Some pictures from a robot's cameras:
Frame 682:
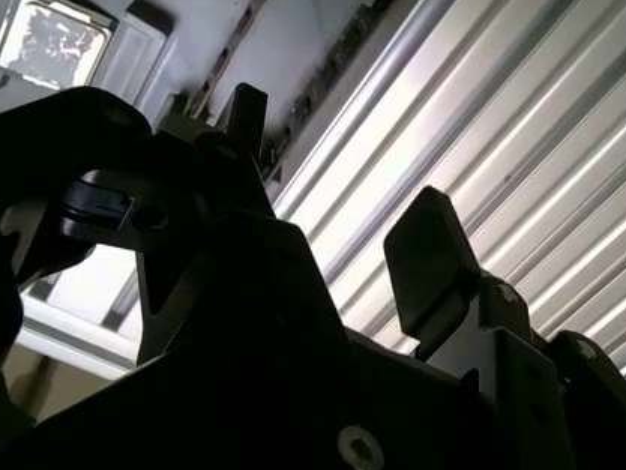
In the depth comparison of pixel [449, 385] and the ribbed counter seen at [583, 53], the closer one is pixel [449, 385].
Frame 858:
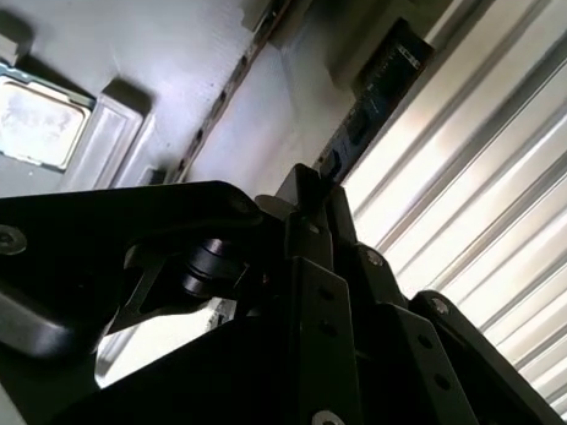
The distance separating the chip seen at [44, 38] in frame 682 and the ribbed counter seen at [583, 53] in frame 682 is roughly 20.7 cm.
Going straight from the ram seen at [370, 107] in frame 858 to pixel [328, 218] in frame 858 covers 3.5 cm.
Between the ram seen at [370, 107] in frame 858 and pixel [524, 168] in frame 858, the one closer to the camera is the ram seen at [370, 107] in frame 858.
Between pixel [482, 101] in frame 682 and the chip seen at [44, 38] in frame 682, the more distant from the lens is pixel [482, 101] in frame 682.
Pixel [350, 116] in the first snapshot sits 24.7 cm from the camera.
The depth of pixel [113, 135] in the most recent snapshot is 18.5 cm.
